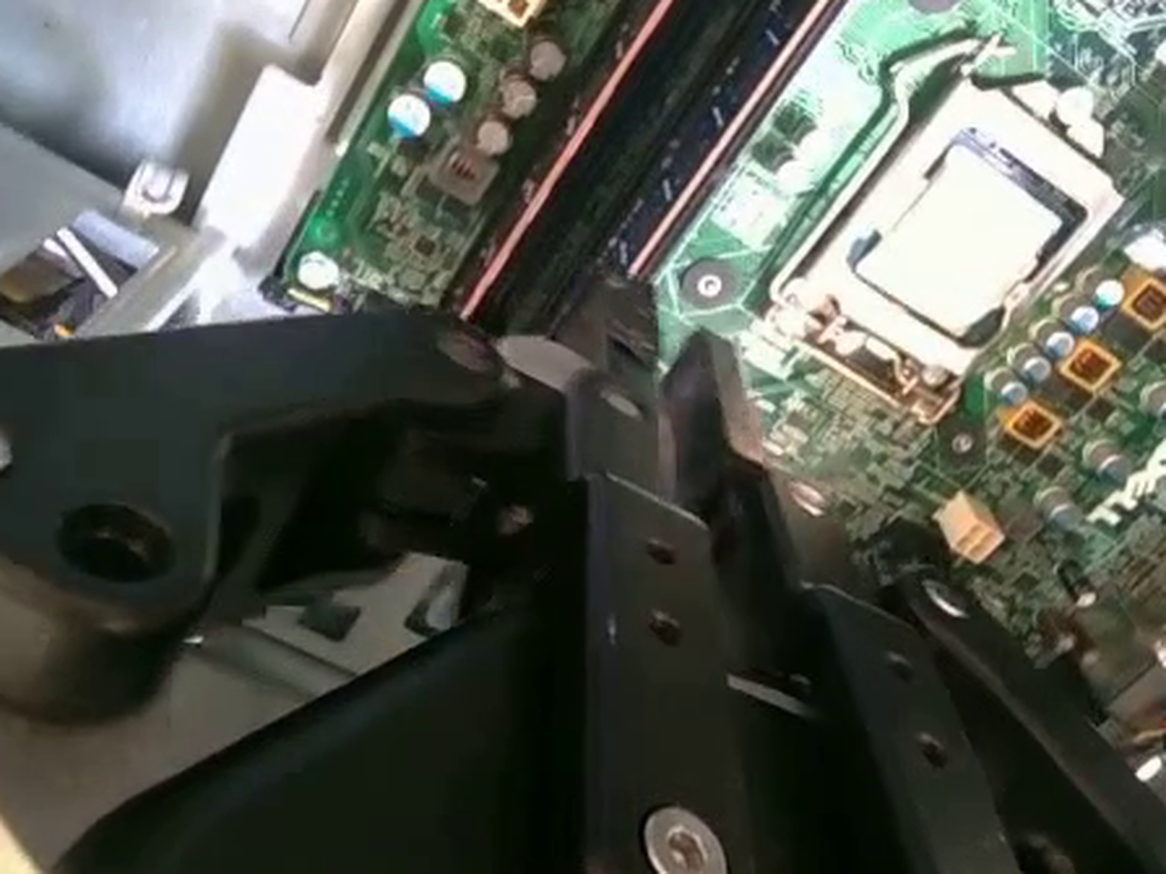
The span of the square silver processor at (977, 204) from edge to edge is 6.6 centimetres.
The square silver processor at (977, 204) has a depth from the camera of 21.4 centimetres.
